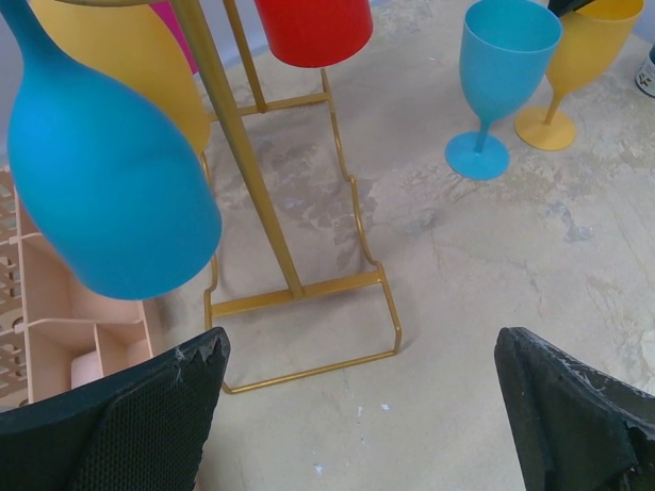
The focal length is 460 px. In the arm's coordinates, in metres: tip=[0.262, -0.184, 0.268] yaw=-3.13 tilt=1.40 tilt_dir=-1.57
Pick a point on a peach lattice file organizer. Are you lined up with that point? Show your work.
Peach lattice file organizer: at (35, 336)
Spot straight below the gripper: (378, 465)
Gap right in the picture ~ -0.241 m
Gap up in the picture ~ 0.069 m
Picture right, in the arm's axes = (cos(yaw), sin(yaw)) = (cos(-3.13), sin(-3.13)) = (-1.000, -0.012)
Picture up, in the arm's axes = (-sin(yaw), cos(yaw)) = (0.012, -1.000)
Move = gap right * picture right + gap up * picture up = -0.241 * (-1.000, -0.012) + 0.069 * (0.012, -1.000) = (0.242, -0.066) m
New position = tip + move = (0.262, -0.184) + (0.242, -0.066) = (0.504, -0.250) m
Length of the move = sqrt(0.242**2 + (-0.066)**2) = 0.251 m
Lined up (within 0.02 m)? 0.251 >= 0.02, so no
